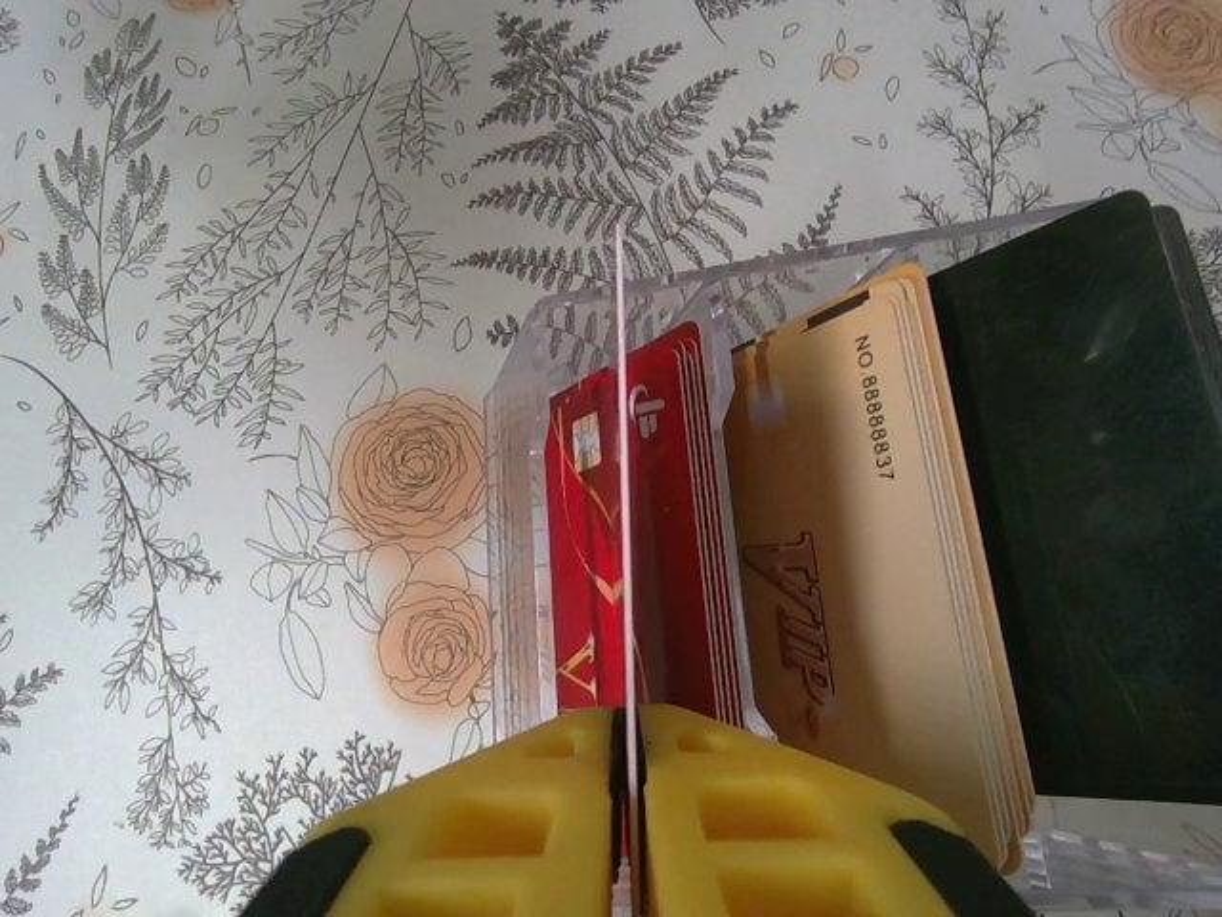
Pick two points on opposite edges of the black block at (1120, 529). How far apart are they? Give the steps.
True size ≈ 8.7 cm
Opposite edges: (1055, 222), (1178, 801)
Size in pixels = sqrt((1178 - 1055)^2 + (801 - 222)^2) = 592 px
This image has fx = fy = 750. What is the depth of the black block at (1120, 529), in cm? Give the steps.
Distance = focal length * true size / size in pixels = 750 * 8.7 / 592 = 11.0 cm
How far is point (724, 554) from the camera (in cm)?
12.0
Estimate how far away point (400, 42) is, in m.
0.21
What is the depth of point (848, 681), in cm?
11.7
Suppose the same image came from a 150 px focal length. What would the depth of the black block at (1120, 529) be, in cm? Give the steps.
Distance = focal length * true size / size in pixels = 150 * 8.7 / 592 = 2.2 cm
